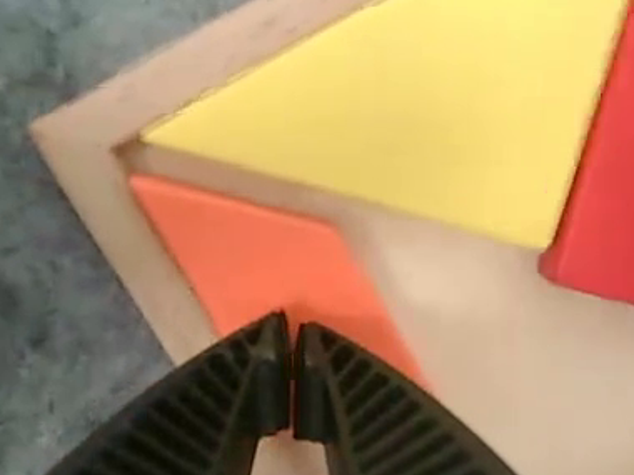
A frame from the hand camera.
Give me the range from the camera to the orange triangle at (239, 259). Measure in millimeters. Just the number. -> 127
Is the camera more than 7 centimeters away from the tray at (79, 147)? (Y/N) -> Y.
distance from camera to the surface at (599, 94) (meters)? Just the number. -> 0.124
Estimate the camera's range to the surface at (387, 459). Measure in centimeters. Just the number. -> 9.6
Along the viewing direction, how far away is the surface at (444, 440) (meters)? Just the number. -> 0.097
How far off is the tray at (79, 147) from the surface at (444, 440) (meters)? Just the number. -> 0.072
